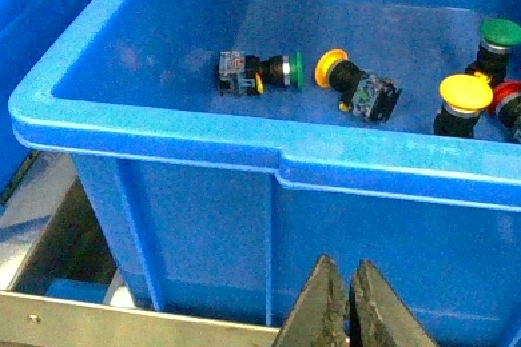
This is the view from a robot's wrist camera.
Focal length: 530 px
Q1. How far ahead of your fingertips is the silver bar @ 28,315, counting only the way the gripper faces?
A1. Around 0.143 meters

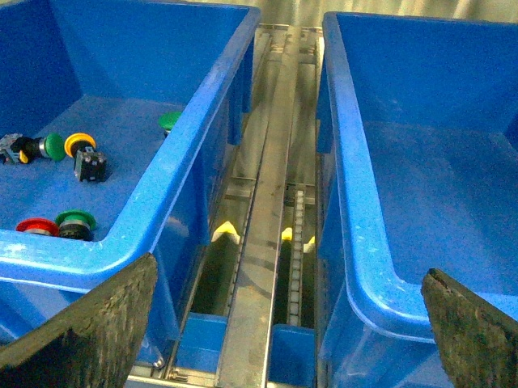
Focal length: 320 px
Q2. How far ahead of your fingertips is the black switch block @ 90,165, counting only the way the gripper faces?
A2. Around 0.292 meters

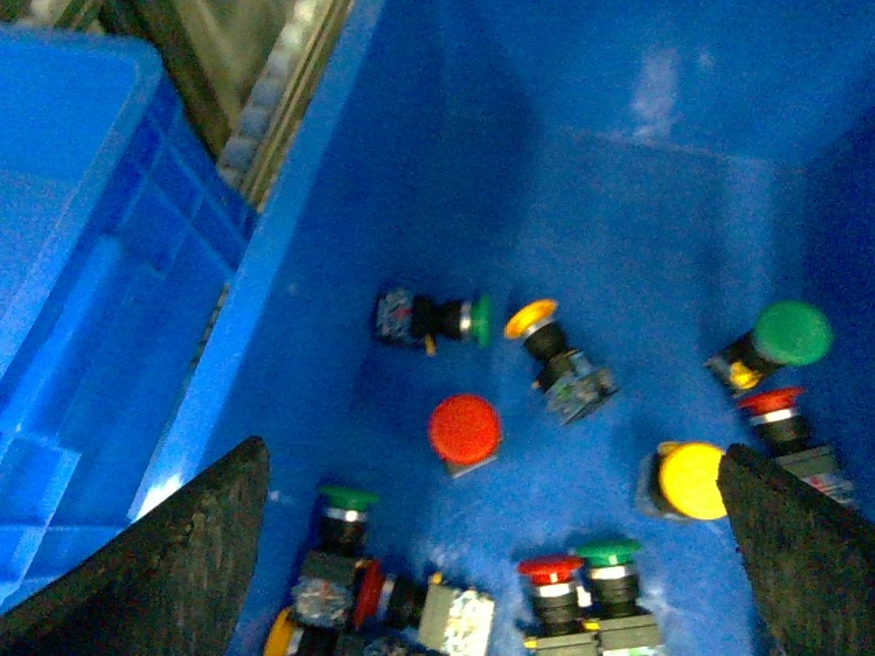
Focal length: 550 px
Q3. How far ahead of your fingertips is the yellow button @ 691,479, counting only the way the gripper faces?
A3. Around 0.132 meters

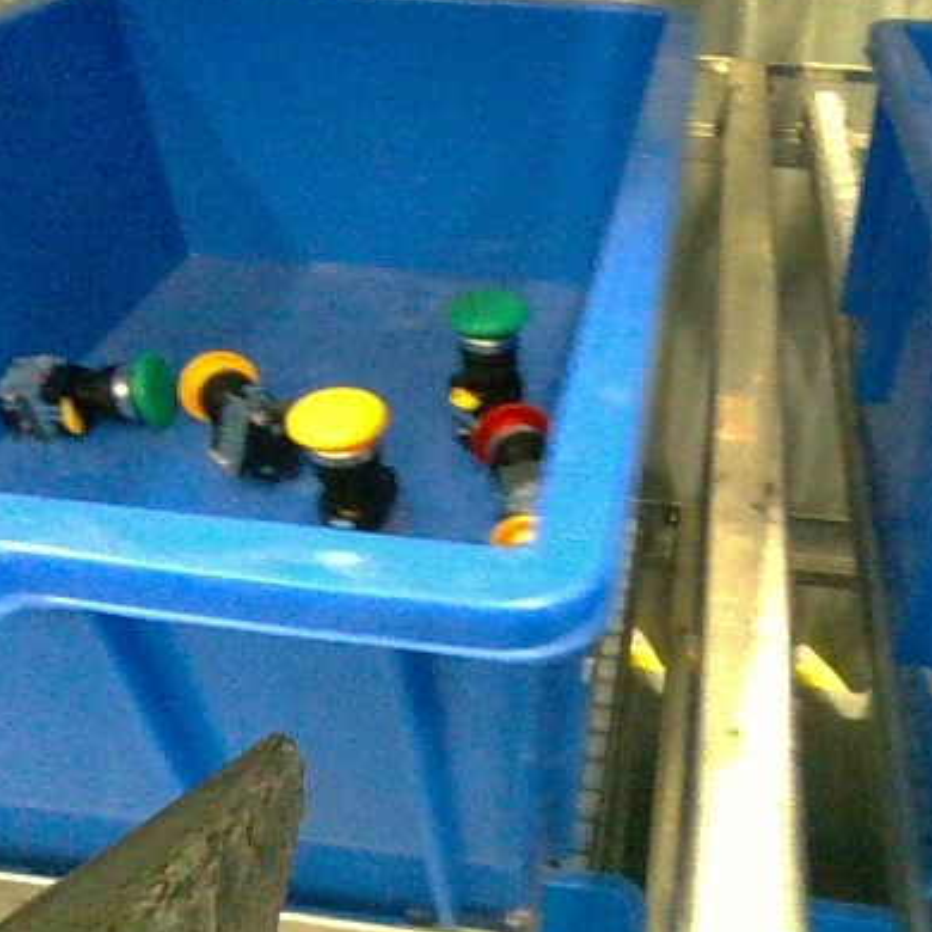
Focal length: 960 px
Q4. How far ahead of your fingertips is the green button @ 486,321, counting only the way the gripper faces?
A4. Around 0.414 meters

